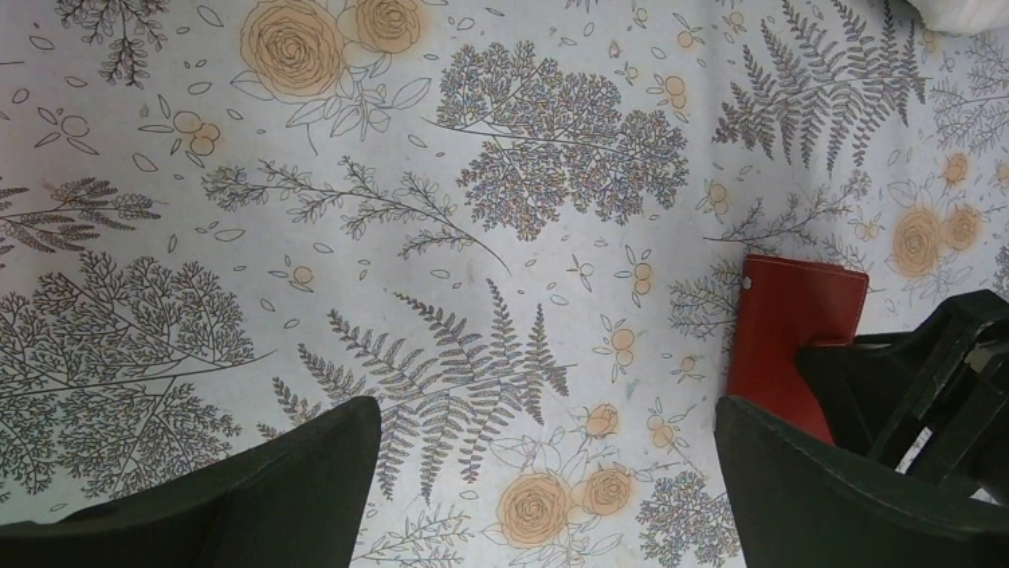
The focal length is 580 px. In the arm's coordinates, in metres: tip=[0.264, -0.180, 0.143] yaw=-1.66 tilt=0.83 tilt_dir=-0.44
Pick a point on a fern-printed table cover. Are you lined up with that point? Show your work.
Fern-printed table cover: pixel (423, 204)
Going straight down, the gripper lands at: (454, 339)
Gap right in the picture ~ -0.013 m
Gap up in the picture ~ 0.061 m
Picture right, in the arm's axes = (cos(yaw), sin(yaw)) = (cos(-1.66), sin(-1.66)) = (-0.089, -0.996)
Picture up, in the arm's axes = (-sin(yaw), cos(yaw)) = (0.996, -0.089)
Move = gap right * picture right + gap up * picture up = -0.013 * (-0.089, -0.996) + 0.061 * (0.996, -0.089) = (0.062, 0.008) m
Goal = tip + move = (0.264, -0.180) + (0.062, 0.008) = (0.326, -0.172) m
Distance to move = sqrt(0.062**2 + 0.008**2) = 0.063 m
Lined up (within 0.02 m)? 0.063 >= 0.02, so no
